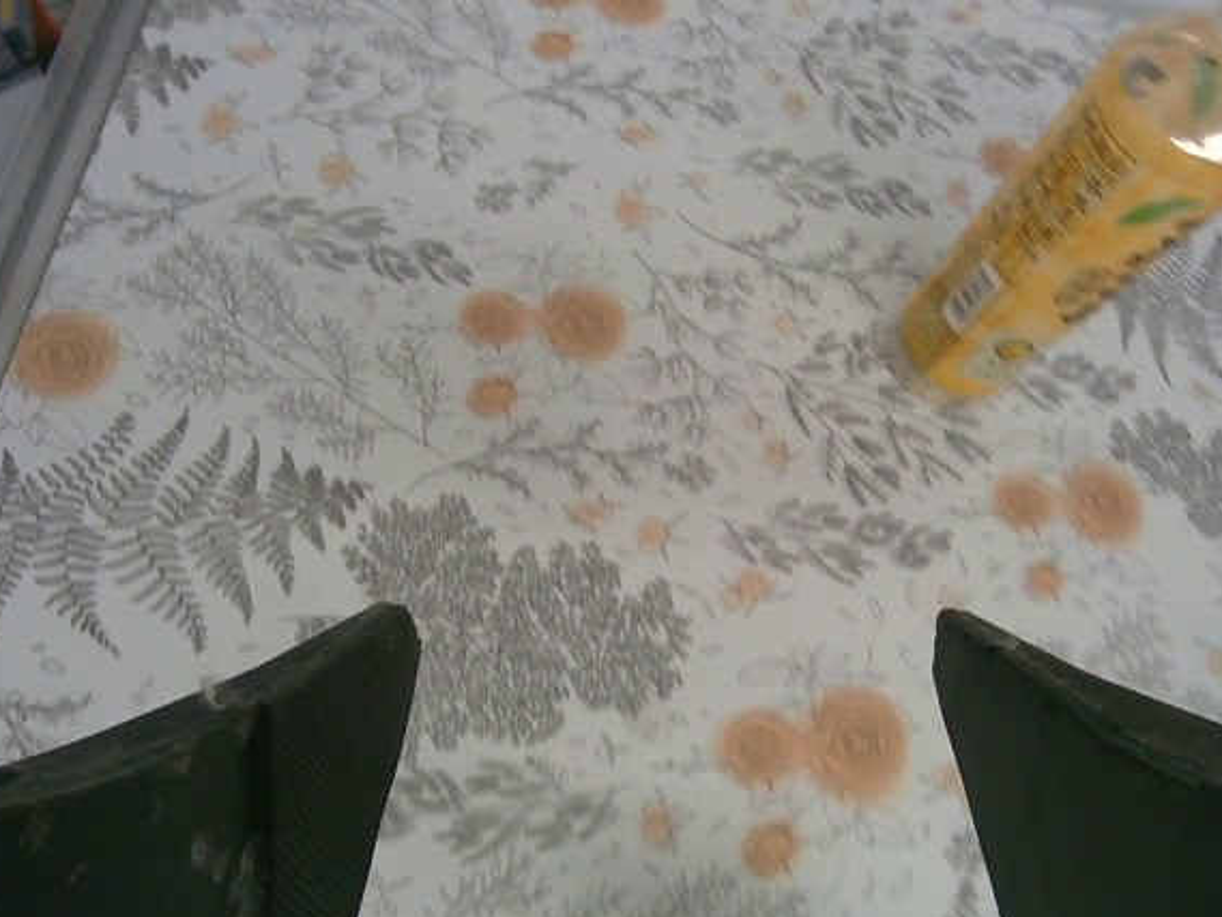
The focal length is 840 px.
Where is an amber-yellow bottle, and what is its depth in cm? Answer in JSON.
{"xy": [1184, 117], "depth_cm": 24.3}
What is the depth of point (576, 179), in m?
0.412
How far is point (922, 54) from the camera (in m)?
0.473
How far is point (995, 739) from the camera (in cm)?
11.7
